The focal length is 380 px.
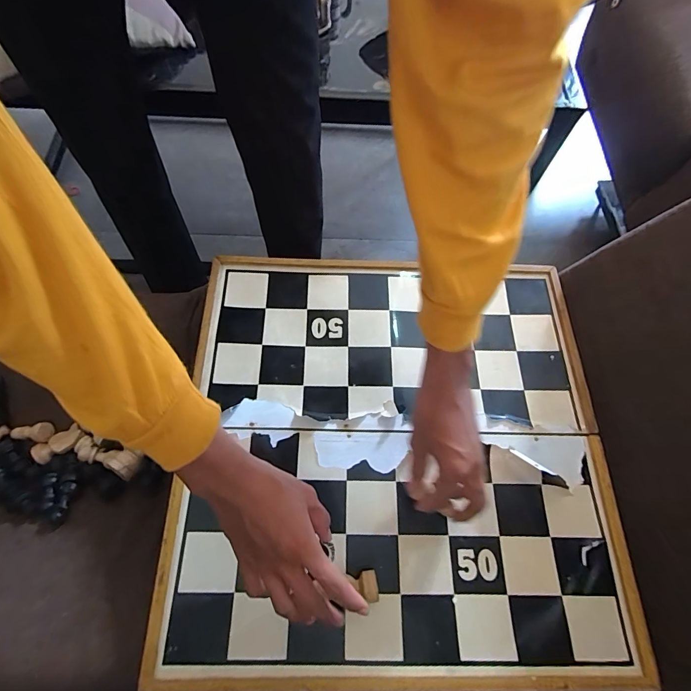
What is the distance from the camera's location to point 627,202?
0.920 m

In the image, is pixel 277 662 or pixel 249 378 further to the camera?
pixel 249 378

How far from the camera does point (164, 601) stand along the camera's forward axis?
0.368m

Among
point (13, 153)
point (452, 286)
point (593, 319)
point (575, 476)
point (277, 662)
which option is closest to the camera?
point (13, 153)

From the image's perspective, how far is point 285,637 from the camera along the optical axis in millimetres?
365

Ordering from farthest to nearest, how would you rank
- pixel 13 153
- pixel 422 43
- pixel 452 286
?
pixel 452 286 → pixel 422 43 → pixel 13 153

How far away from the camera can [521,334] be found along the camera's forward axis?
525 millimetres

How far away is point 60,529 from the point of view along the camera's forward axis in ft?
1.537

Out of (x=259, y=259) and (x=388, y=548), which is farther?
(x=259, y=259)

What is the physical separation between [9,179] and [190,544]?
1.168 feet

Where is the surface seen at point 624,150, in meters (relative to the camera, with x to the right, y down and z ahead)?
(0.680, -0.473, 0.952)

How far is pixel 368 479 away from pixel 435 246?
0.270 meters

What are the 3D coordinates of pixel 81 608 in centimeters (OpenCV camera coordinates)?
(-28.5, 28.4, 39.8)

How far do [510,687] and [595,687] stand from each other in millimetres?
80

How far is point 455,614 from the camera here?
38.1cm

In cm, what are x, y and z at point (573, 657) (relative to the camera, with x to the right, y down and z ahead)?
(22.4, 30.7, 36.5)

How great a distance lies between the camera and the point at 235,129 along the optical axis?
24.02 inches

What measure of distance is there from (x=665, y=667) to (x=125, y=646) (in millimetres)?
533

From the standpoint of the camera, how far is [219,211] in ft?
3.860

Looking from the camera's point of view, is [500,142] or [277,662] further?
[277,662]

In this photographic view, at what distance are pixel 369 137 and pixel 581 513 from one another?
1242 mm

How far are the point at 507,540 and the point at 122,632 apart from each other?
0.421 metres

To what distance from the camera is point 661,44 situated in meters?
0.894
